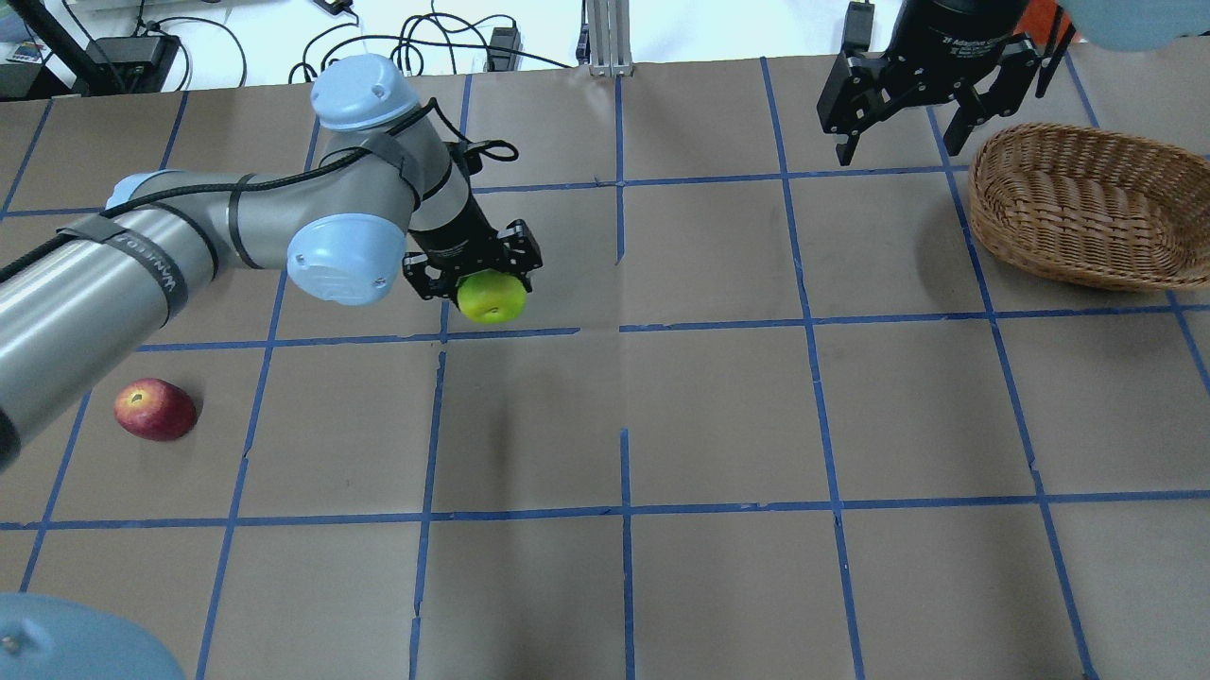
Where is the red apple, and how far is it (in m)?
(149, 408), 0.805 m
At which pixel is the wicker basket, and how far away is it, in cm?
(1100, 209), 89.9 cm
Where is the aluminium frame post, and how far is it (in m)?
(609, 20), 0.967 m
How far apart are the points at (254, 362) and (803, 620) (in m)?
0.767
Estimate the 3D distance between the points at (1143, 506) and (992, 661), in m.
0.258
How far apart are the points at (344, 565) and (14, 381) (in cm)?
49.0
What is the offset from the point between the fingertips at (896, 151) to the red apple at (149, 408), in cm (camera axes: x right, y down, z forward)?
-80.7, 24.6, 23.7
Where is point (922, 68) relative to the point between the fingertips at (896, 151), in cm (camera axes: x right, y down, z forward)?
-3.3, -2.4, -11.6
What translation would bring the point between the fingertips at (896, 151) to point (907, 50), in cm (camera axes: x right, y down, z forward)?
-4.4, -3.6, -11.7
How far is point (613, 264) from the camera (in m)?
0.924
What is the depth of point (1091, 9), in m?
0.274
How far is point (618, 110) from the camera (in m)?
1.037
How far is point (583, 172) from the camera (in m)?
0.989
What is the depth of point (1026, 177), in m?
0.928
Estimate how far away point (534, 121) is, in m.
1.042
